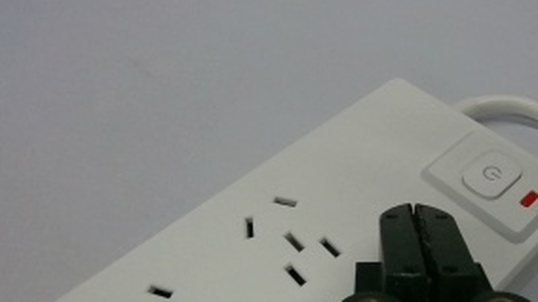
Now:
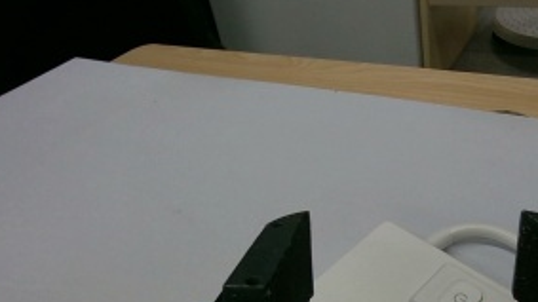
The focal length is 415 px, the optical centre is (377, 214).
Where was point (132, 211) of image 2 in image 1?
[79, 63]
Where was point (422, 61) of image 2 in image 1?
out of view
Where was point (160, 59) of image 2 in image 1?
out of view
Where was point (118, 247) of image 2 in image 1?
[59, 103]
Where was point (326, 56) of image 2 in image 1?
out of view
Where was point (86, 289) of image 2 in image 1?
[14, 147]
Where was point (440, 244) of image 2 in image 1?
[465, 112]
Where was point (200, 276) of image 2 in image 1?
[157, 140]
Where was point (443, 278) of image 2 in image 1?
[470, 147]
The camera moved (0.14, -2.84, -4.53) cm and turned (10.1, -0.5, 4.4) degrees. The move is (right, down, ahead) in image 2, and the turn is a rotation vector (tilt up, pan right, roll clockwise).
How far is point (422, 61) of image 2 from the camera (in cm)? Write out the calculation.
Same point in image 1: out of view, so can't triangulate
Depth by eye ~ 139.1 cm
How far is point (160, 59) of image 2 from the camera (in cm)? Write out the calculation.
Same point in image 1: out of view, so can't triangulate
Depth by eye ~ 53.2 cm
